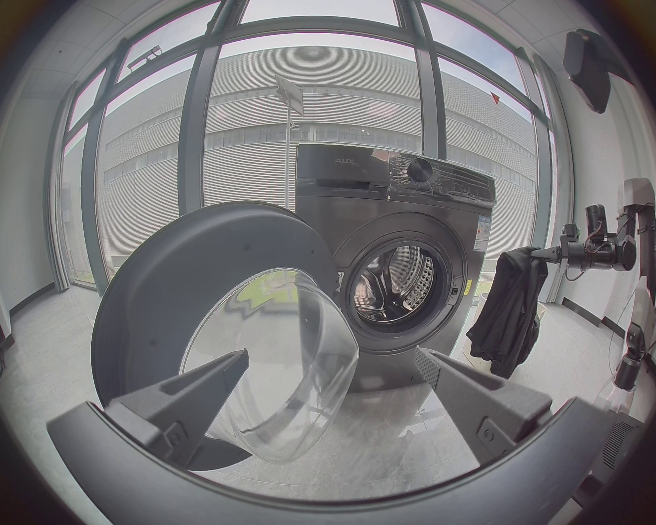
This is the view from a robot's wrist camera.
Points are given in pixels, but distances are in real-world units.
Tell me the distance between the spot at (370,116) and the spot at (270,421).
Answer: ~136.5 cm
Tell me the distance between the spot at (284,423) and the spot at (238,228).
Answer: ~35.6 cm
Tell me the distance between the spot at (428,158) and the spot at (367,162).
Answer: ~17.2 cm
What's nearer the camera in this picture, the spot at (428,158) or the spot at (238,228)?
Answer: The spot at (238,228)
